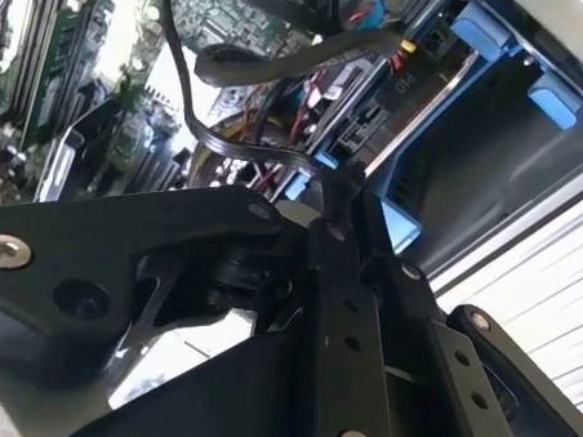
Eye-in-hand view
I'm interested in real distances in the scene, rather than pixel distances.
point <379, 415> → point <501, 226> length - 125 mm.
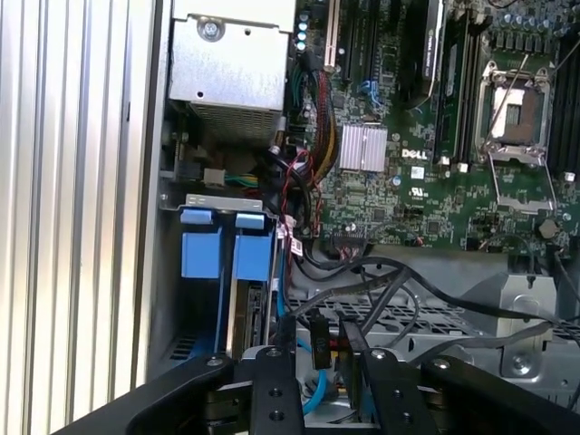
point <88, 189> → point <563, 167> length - 481 mm.
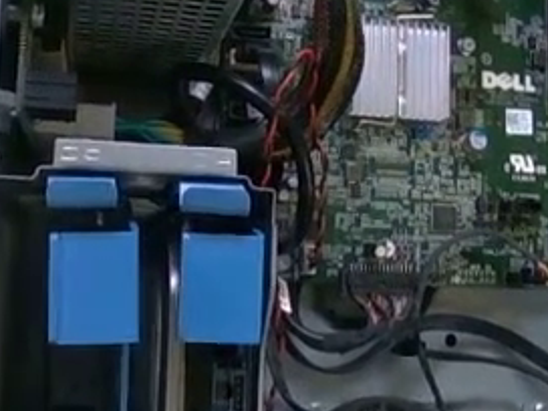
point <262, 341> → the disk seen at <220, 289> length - 17 mm.
